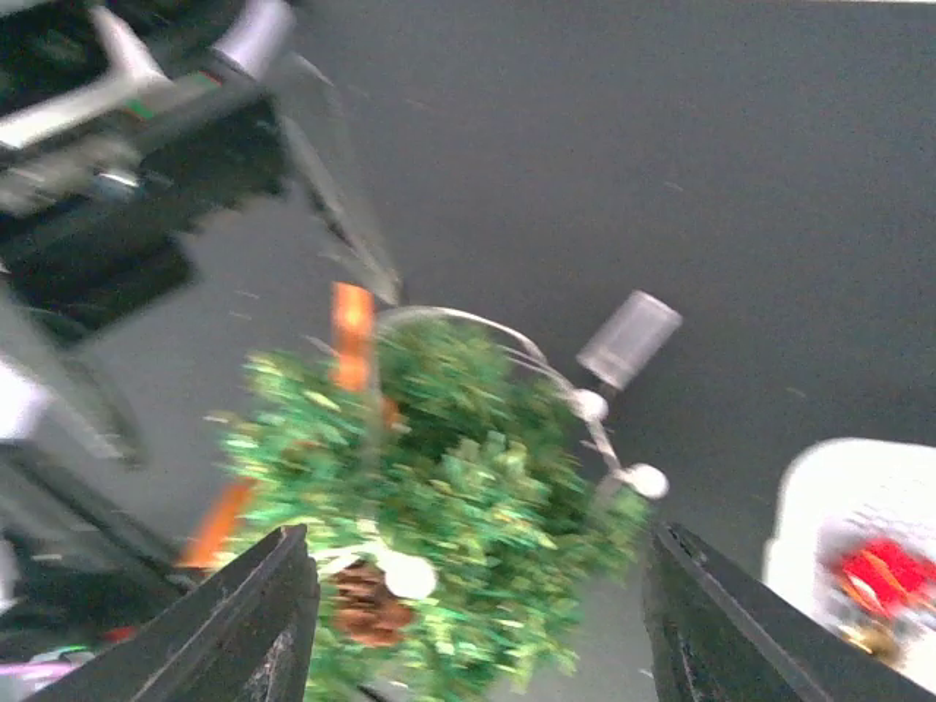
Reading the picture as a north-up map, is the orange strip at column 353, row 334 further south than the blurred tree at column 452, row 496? No.
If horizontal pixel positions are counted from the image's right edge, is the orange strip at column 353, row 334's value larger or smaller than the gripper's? Larger.
